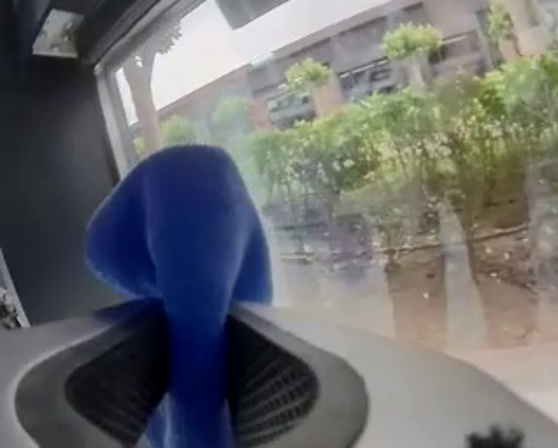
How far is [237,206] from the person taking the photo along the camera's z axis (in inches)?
4.04

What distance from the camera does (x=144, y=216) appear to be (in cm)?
9.2

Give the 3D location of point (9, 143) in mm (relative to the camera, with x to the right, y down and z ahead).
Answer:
(-195, -52, 123)

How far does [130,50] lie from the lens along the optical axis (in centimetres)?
17.2

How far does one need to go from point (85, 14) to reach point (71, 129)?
0.344 ft

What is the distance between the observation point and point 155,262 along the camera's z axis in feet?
0.301

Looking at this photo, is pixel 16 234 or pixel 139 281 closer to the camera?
pixel 139 281

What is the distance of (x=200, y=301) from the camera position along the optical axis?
0.092 m

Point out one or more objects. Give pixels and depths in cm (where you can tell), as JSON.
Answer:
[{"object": "blue cloth", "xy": [179, 236], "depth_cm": 9.2}, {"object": "window glass", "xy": [479, 176]}]

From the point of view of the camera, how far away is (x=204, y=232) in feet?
0.312

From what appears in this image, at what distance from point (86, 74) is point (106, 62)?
0.073 feet

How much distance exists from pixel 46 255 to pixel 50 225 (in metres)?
0.024

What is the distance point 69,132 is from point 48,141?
0.021 meters

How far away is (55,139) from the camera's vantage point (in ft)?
0.510

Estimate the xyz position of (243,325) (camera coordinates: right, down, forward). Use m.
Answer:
(-0.011, 0.035, 0.090)

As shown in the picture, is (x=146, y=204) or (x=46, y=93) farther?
(x=46, y=93)

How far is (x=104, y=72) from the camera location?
0.185 meters

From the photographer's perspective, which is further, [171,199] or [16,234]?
[16,234]
